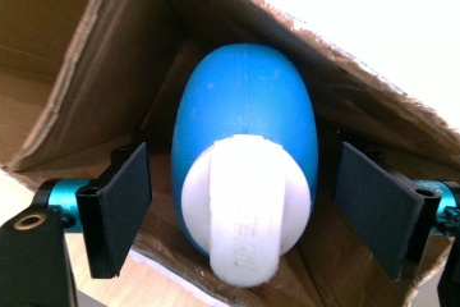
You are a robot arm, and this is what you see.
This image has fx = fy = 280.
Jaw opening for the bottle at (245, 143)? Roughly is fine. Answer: 4 cm
